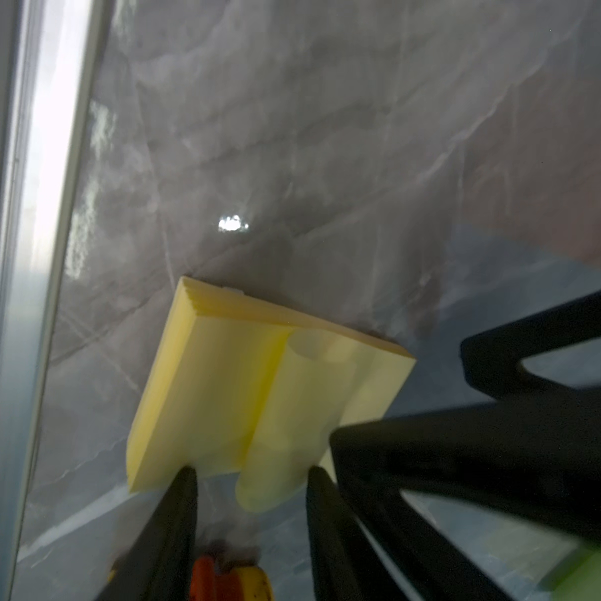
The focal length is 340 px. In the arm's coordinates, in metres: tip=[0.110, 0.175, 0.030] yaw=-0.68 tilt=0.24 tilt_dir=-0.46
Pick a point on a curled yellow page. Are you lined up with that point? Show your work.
Curled yellow page: at (297, 415)
Going straight down, the gripper lands at: (251, 467)
Error right in the image ≈ 0.013 m
Error up in the image ≈ 0.018 m
Image right, in the arm's axes = (cos(yaw), sin(yaw)) = (cos(-0.68), sin(-0.68)) = (0.778, -0.629)
Image up, in the arm's axes = (-sin(yaw), cos(yaw)) = (0.629, 0.778)
Move = error right × image right + error up × image up = 0.013 × (0.778, -0.629) + 0.018 × (0.629, 0.778) = (0.021, 0.006) m
Goal = tip + move = (0.110, 0.175) + (0.021, 0.006) = (0.131, 0.181) m
Distance to move = √(0.021² + 0.006²) = 0.022 m
Lined up (within 0.02 m)? 0.022 ≥ 0.02, so no
